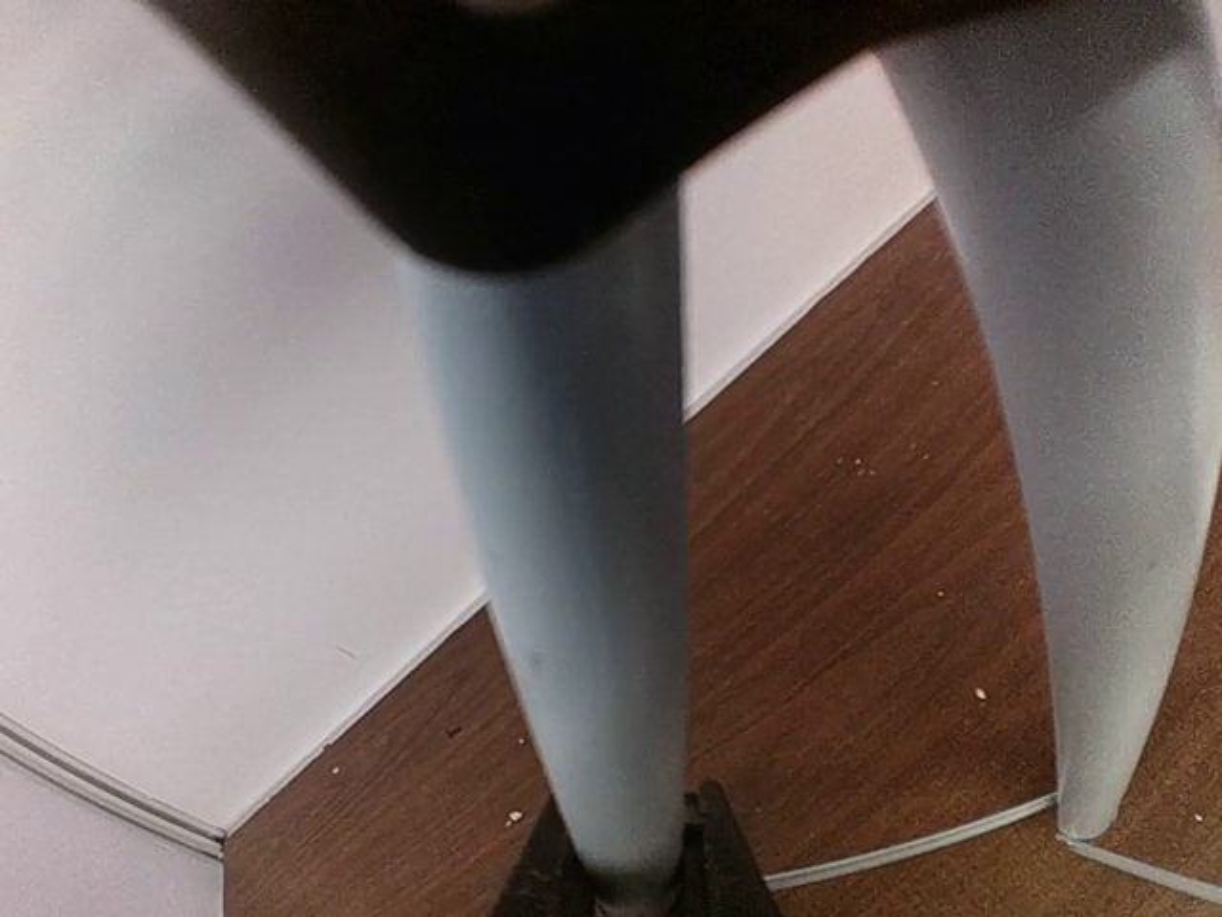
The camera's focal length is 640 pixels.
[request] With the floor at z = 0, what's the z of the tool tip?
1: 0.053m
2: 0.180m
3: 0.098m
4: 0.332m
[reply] 2
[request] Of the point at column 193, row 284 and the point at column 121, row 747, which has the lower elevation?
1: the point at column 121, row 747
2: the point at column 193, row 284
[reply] 1
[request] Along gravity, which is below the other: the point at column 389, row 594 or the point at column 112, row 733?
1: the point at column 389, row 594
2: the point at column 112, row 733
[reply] 1
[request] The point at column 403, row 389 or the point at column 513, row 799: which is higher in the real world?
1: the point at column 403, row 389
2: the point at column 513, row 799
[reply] 1
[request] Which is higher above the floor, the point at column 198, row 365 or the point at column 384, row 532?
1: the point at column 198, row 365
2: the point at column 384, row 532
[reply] 1
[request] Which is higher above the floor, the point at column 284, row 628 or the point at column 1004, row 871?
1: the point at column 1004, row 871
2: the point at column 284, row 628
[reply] 2
